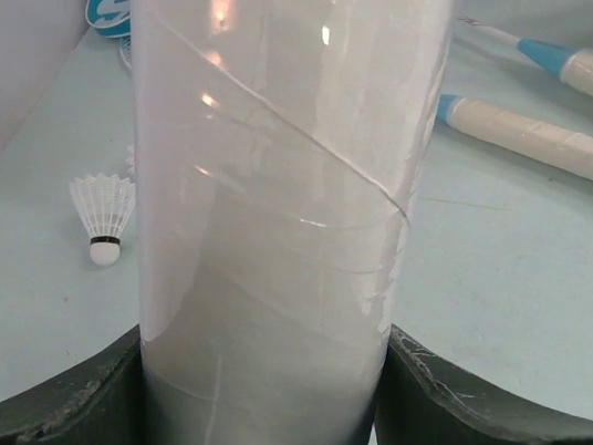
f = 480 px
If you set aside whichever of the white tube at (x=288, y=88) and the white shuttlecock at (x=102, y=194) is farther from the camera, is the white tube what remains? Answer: yes
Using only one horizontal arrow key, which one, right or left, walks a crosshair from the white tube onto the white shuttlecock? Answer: left
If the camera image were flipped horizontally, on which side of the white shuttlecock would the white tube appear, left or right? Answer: left
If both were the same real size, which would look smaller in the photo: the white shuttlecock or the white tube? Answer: the white shuttlecock
